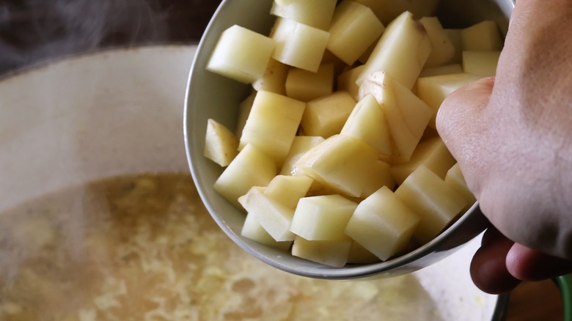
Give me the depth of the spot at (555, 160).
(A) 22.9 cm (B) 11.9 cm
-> A
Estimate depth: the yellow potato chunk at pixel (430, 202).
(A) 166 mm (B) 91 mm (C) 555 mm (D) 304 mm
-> D
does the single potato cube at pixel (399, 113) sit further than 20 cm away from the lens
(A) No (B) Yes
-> B
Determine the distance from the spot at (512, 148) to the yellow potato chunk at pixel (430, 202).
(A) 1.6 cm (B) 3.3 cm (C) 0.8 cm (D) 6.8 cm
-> D
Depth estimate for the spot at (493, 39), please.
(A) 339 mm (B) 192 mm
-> A
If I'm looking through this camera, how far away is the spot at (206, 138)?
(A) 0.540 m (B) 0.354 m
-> B
